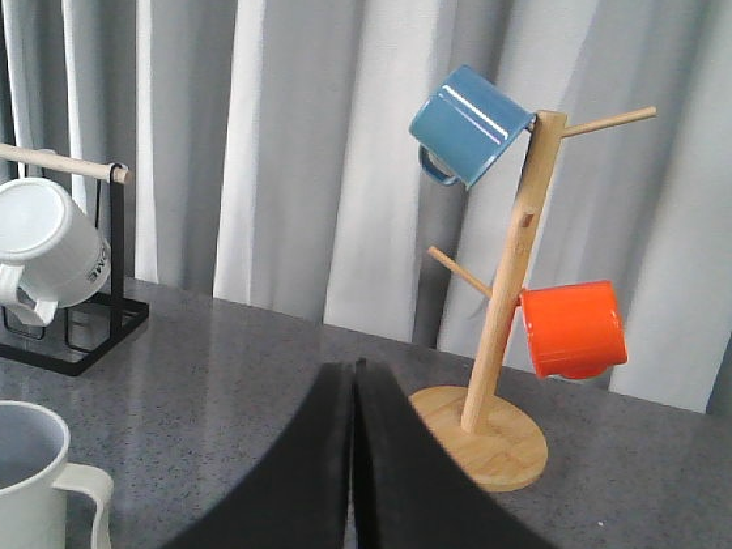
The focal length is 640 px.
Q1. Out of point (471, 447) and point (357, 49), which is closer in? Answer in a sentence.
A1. Point (471, 447) is nearer the lens.

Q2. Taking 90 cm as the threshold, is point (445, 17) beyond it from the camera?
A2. Nope

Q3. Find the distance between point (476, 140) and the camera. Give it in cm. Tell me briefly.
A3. Approximately 46.9 cm.

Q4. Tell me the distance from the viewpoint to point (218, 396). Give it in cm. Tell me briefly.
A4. About 58.0 cm.

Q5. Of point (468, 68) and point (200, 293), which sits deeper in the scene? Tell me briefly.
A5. Farther: point (200, 293)

